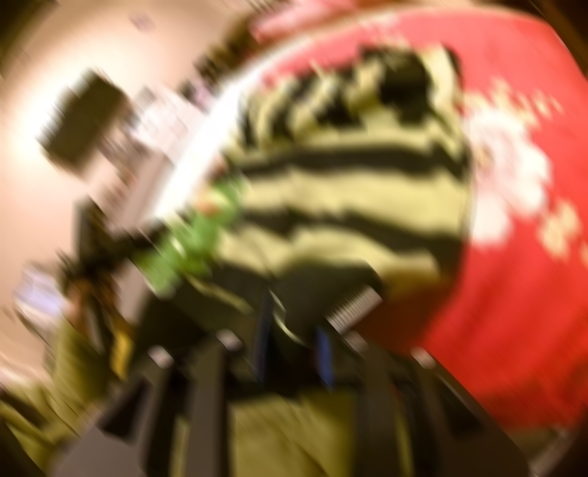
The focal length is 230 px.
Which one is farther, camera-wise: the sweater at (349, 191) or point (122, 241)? point (122, 241)
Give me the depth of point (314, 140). 11 inches
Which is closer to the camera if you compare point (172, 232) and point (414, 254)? point (414, 254)
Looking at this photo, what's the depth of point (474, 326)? 4 inches
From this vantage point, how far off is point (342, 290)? 4 inches
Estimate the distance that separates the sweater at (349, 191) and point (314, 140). 4 inches
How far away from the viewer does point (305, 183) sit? 10 inches
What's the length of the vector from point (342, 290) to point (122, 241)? 12 inches
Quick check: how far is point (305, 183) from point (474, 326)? 8 inches
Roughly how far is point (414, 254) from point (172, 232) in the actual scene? 13 inches
